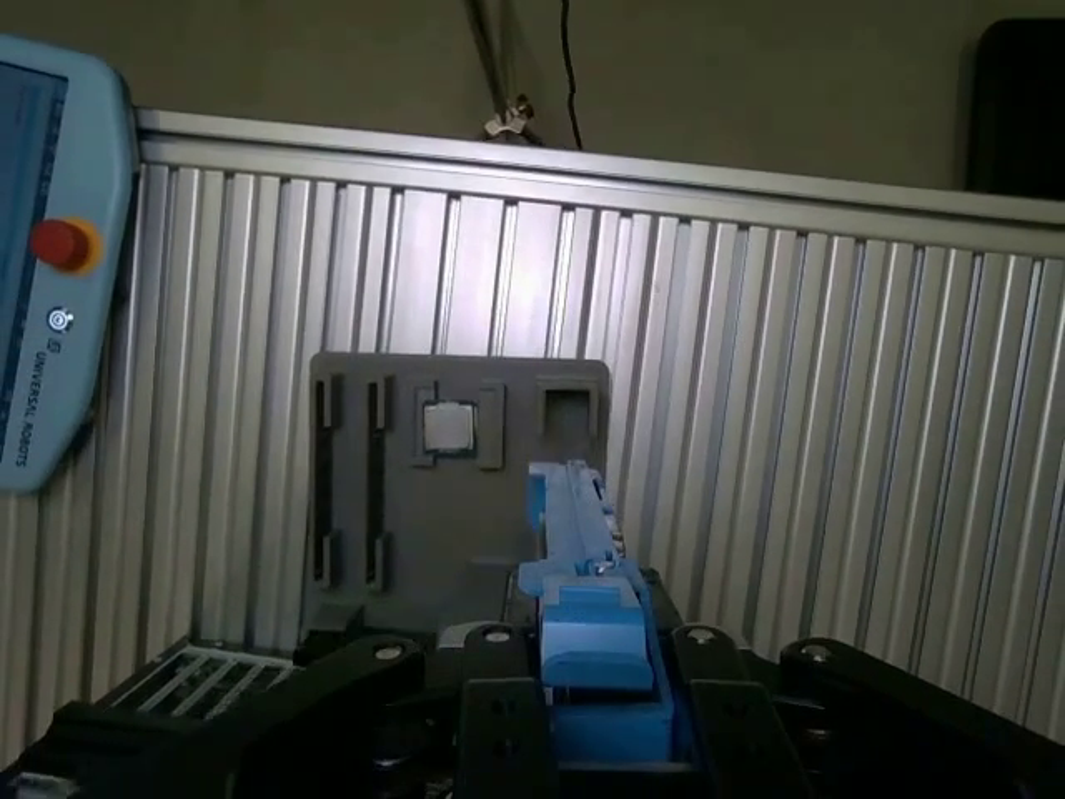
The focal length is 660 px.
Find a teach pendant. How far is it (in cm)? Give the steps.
Position in the image: (50, 250)
Edges: (69, 52), (69, 471)
Apparent size = 471 - 52 = 419 px
Physical size ≈ 28.2 cm
Depth = focal length · physical size / apparent size = 660 · 28.2 / 419 = 44.4 cm
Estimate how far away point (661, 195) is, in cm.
44.2
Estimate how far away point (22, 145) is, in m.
0.422
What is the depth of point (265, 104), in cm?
120.0
